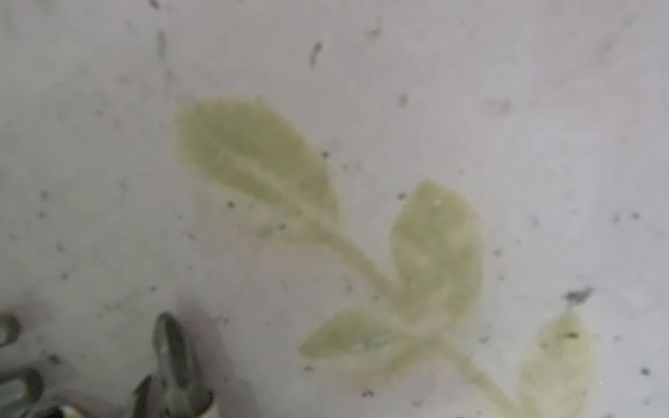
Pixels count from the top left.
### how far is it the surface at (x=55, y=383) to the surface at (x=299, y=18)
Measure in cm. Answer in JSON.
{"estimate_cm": 6.8}

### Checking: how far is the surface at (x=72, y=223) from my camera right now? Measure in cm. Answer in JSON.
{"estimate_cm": 7.7}

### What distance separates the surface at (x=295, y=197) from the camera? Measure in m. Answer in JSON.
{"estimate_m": 0.077}

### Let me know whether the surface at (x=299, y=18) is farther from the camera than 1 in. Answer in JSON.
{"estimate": true}

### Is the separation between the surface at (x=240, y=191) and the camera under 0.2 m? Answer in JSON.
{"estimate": true}

